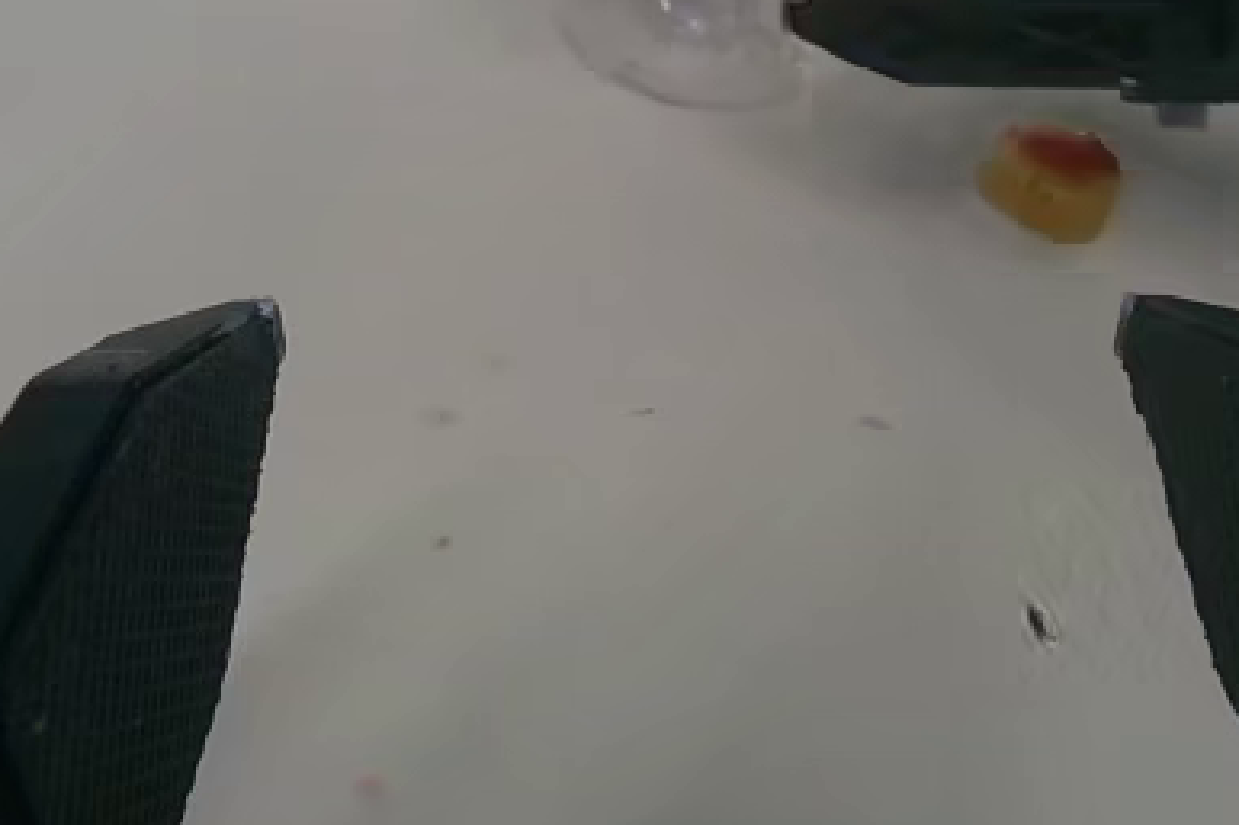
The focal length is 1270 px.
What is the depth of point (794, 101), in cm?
32.9
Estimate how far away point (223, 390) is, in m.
0.091
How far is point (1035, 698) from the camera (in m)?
0.200
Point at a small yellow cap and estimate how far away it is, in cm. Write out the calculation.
Position in the image: (1051, 181)
Edges: (992, 148), (1113, 208)
Apparent size = sqrt((1113 - 992)^2 + (208 - 148)^2) = 135 px
Physical size: about 3.1 cm
Distance from the camera = focal length * physical size / apparent size = 1270 * 3.1 / 135 = 29.2 cm
